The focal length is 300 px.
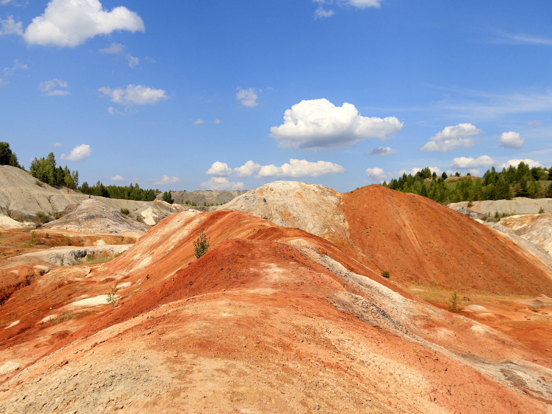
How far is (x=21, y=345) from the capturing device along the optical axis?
13.4 meters

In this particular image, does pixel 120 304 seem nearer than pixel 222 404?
No

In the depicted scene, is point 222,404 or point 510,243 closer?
point 222,404

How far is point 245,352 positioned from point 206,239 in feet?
67.8

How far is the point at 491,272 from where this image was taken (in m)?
35.2

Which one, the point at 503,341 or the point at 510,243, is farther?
the point at 510,243

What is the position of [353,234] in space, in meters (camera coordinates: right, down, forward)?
(10.61, 3.81, 42.12)

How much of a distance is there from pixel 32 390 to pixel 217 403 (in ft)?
12.1

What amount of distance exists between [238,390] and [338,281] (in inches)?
434

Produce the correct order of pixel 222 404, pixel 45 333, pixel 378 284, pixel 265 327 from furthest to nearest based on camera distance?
pixel 378 284, pixel 45 333, pixel 265 327, pixel 222 404

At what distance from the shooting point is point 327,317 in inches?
407

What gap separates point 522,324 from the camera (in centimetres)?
2013

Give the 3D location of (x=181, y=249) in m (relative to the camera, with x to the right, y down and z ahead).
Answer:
(-8.22, 3.72, 26.00)

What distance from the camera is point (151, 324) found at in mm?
8567

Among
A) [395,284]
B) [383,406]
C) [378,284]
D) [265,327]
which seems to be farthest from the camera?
[395,284]

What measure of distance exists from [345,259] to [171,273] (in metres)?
13.1

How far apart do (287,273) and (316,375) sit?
7580 millimetres

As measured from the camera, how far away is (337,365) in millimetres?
7635

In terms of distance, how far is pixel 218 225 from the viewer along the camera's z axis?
96.0ft

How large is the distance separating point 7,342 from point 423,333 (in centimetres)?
2005

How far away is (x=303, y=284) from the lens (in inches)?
527

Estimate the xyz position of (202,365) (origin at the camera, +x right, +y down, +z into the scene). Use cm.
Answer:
(-151, 325, 616)

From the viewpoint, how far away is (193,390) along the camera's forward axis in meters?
5.26
